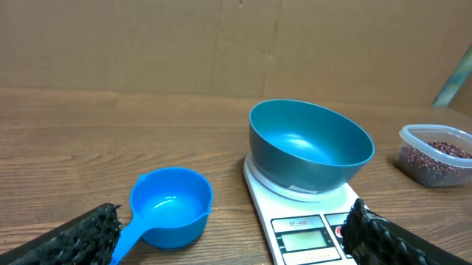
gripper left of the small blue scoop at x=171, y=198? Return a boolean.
false
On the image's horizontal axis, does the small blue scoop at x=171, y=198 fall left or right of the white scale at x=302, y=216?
left
